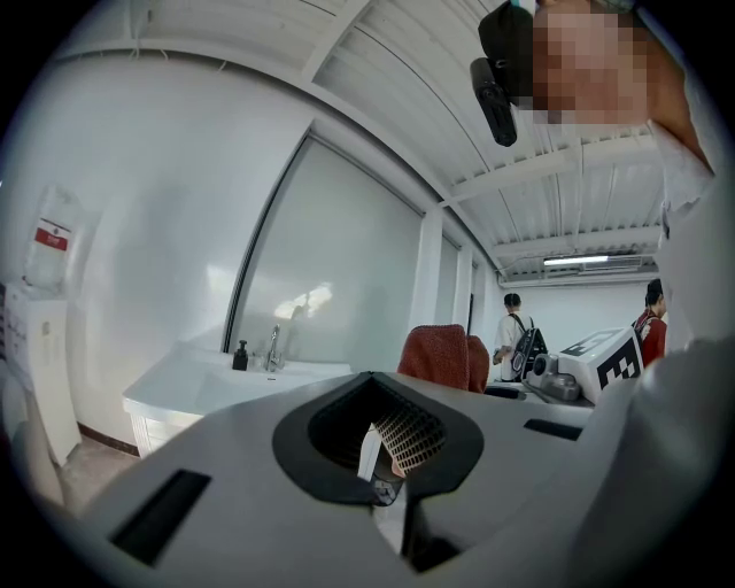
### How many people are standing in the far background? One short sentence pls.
There are two people in the far background.

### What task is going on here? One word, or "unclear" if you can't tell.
Unclear

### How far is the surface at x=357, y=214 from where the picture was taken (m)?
approx. 1.47 meters

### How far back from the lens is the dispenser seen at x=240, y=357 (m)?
approx. 0.69 meters

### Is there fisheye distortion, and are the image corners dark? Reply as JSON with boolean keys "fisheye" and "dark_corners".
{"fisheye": true, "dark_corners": true}

